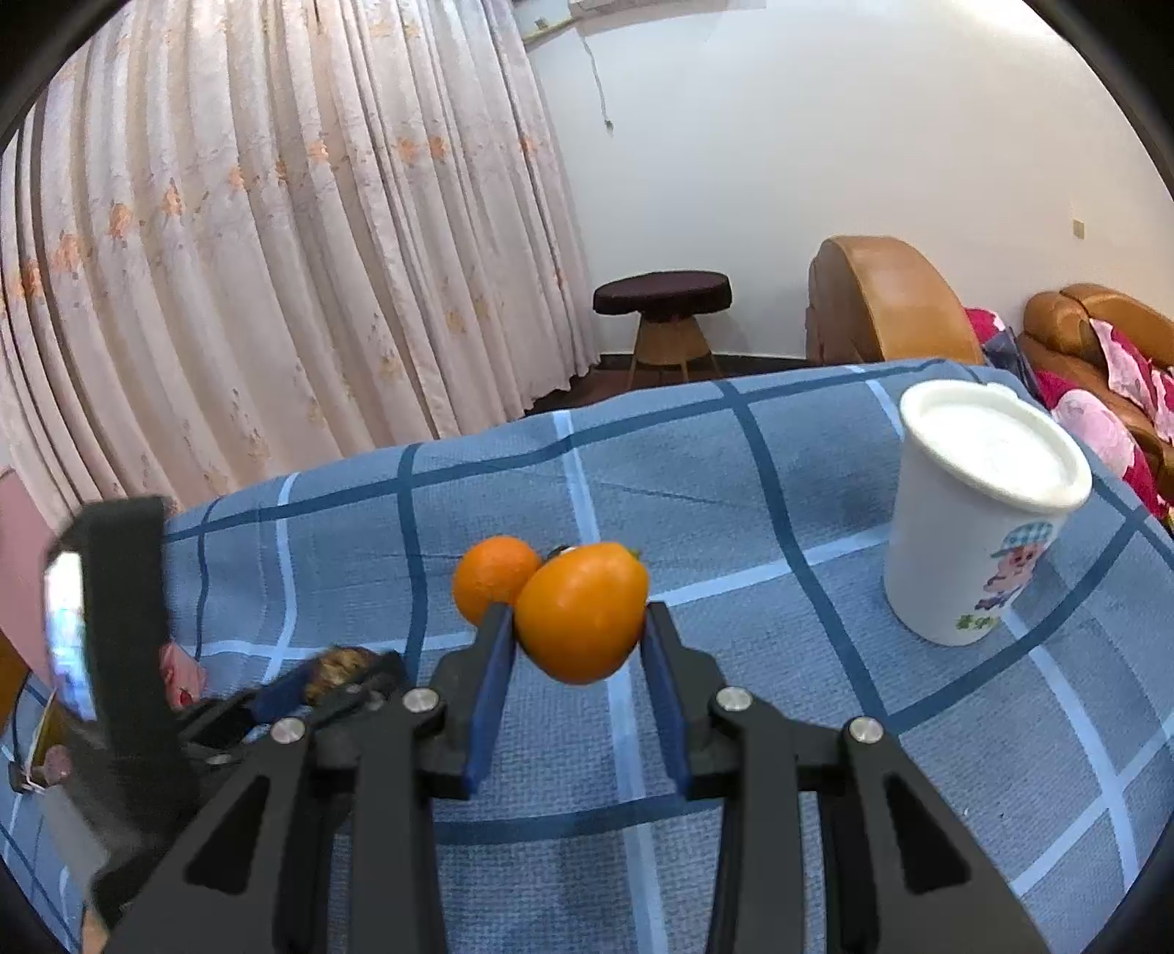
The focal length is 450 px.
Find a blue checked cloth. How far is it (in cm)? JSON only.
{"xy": [752, 492], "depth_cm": 23.6}
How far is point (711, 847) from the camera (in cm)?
12.0
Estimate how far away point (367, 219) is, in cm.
108.3
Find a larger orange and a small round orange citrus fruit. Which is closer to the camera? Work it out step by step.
Larger orange: pixel (580, 610), depth ≈ 10.6 cm
Small round orange citrus fruit: pixel (495, 568), depth ≈ 20.8 cm
Compare the depths: 10.6 < 20.8
Closer: larger orange
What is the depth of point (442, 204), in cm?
133.9
